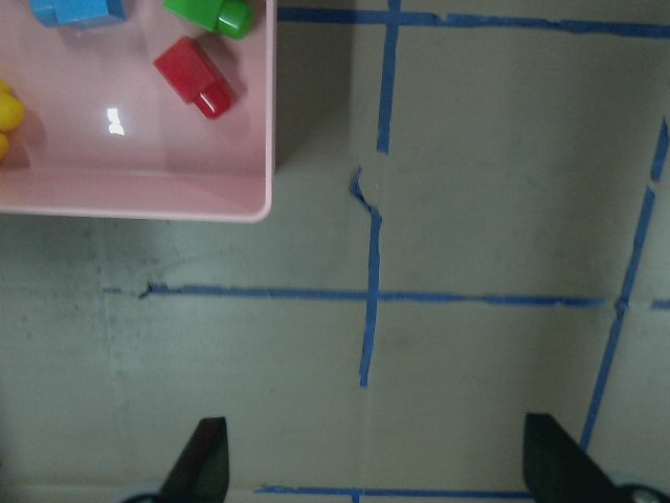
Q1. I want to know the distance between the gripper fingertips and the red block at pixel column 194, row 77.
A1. about 0.300 m

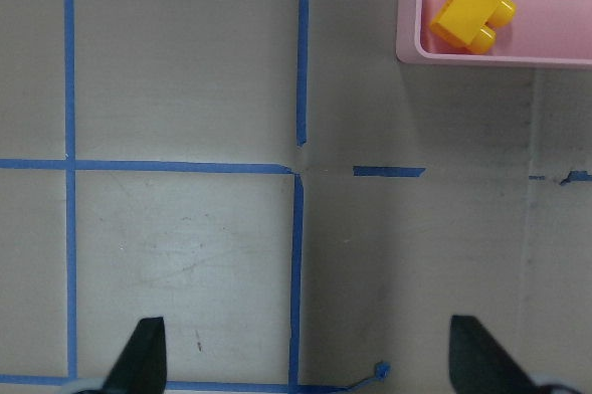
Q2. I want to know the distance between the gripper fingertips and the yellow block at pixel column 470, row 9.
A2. about 0.377 m

